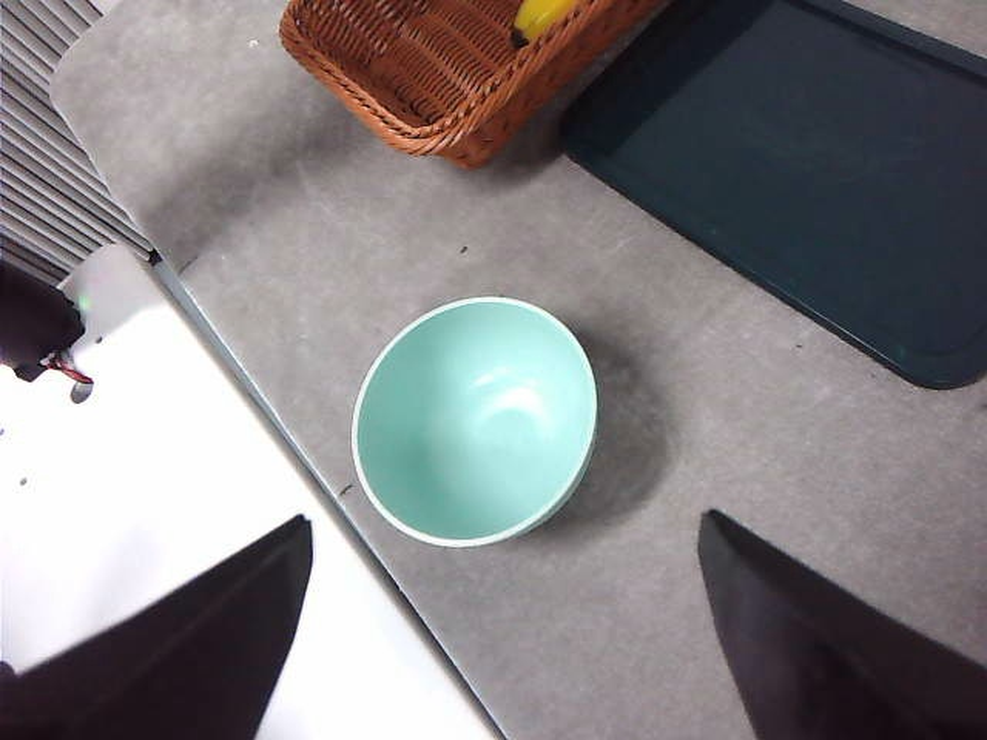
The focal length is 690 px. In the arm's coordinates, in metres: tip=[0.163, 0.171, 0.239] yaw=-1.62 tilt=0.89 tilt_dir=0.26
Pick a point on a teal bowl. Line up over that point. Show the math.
Teal bowl: at (474, 417)
Going straight down, the gripper lands at: (672, 643)
Gap right in the image ≈ -0.093 m
Gap up in the image ≈ 0.115 m
Image right, in the arm's axes = (cos(yaw), sin(yaw)) = (cos(-1.62), sin(-1.62)) = (-0.049, -0.999)
Image up, in the arm's axes = (-sin(yaw), cos(yaw)) = (0.999, -0.049)
Move = gap right × image right + gap up × image up = -0.093 × (-0.049, -0.999) + 0.115 × (0.999, -0.049) = (0.119, 0.087) m
New position = tip + move = (0.163, 0.171) + (0.119, 0.087) = (0.282, 0.258) m
Distance to move = √(0.119² + 0.087²) = 0.147 m
Lined up already (within 0.02 m)? 0.147 ≥ 0.02, so no
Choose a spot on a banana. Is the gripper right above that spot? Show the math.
Banana: at (532, 26)
Going straight down, the gripper lands at: (672, 643)
Gap right in the image ≈ -0.041 m
Gap up in the image ≈ 0.337 m
Image right, in the arm's axes = (cos(yaw), sin(yaw)) = (cos(-1.62), sin(-1.62)) = (-0.049, -0.999)
Image up, in the arm's axes = (-sin(yaw), cos(yaw)) = (0.999, -0.049)
Move = gap right × image right + gap up × image up = -0.041 × (-0.049, -0.999) + 0.337 × (0.999, -0.049) = (0.339, 0.024) m
New position = tip + move = (0.163, 0.171) + (0.339, 0.024) = (0.502, 0.195) m
Distance to move = √(0.339² + 0.024²) = 0.340 m
Lined up (within 0.02 m)? 0.340 ≥ 0.02, so no
